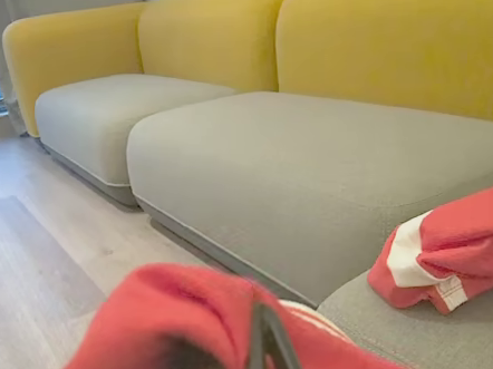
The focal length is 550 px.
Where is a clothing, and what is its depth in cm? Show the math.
Location: (483, 244)
Endpoints: (471, 195), (492, 287)
Size in pixels = √((492 − 471)² + (287 − 195)²) = 94 px
True size ≈ 9.3 cm
Depth = focal length × true size ÷ size in pixels = 550 × 9.3 ÷ 94 = 54.4 cm
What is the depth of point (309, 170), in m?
1.050
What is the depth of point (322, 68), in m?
1.761
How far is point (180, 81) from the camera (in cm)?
216.1
